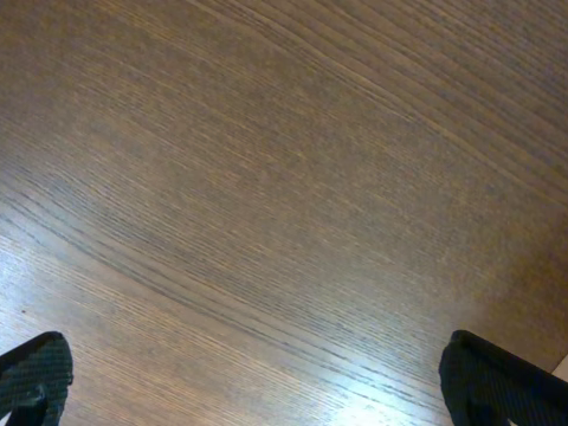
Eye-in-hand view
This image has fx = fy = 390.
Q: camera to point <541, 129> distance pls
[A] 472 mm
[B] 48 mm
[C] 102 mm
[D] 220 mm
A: D
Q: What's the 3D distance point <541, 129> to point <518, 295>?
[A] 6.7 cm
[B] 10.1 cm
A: B
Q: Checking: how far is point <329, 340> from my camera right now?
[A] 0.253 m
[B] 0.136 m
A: A
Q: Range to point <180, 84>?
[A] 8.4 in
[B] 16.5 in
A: A
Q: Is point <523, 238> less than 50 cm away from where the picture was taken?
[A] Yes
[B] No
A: A
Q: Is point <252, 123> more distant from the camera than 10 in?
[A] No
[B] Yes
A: A
